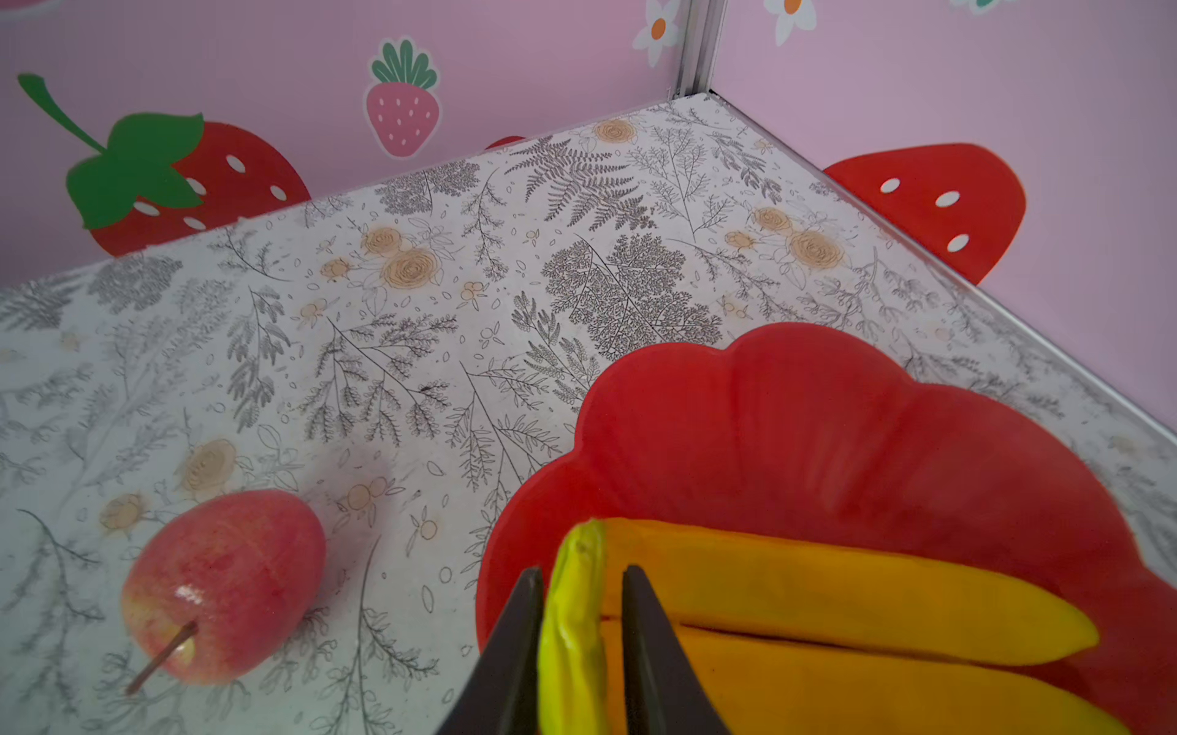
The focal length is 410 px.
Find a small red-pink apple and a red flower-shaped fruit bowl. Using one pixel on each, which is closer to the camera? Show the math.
Small red-pink apple: pixel (230, 568), depth ≈ 14.4 cm
Red flower-shaped fruit bowl: pixel (782, 435), depth ≈ 21.1 cm
Compare the depths: 14.4 < 21.1
Closer: small red-pink apple
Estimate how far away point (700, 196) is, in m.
0.350
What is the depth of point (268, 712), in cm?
16.7
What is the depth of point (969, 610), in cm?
13.9
